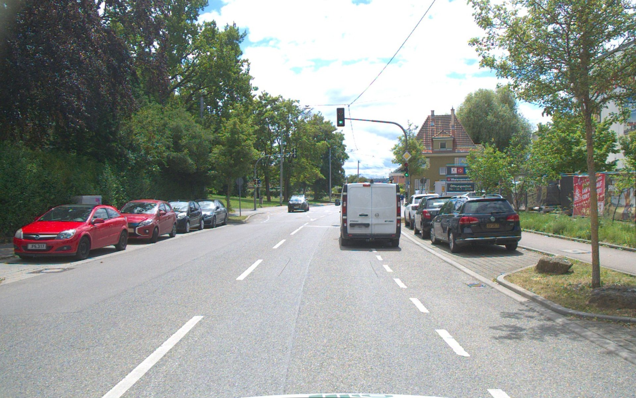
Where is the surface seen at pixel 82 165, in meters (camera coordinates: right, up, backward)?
(-10.90, 1.32, -24.21)

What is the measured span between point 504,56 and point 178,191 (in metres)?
28.6

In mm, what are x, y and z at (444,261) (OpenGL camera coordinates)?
(2940, -1526, -12964)

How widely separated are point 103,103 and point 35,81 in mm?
9055

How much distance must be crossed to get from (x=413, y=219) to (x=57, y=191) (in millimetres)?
15189

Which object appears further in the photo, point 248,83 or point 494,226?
point 248,83

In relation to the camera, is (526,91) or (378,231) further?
(378,231)

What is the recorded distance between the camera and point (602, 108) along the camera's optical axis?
8.80m

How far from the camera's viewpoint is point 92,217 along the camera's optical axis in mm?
15057

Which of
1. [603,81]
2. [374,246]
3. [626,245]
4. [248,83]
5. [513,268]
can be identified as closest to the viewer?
[603,81]

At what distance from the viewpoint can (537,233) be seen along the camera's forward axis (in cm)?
1901

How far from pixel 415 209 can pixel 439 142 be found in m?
54.1

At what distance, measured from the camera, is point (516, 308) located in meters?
7.58

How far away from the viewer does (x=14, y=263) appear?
541 inches

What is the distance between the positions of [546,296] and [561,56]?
11.3 feet

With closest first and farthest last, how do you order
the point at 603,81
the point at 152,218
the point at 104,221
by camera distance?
the point at 603,81 < the point at 104,221 < the point at 152,218

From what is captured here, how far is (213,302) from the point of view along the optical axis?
7630 mm

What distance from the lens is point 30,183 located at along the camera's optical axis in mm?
19109

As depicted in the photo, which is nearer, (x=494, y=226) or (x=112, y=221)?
(x=494, y=226)

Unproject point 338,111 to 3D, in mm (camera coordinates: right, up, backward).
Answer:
(893, 4728, -31688)

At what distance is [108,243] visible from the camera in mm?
15762

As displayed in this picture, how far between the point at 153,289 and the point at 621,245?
11234mm

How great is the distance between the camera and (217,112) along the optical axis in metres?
43.8
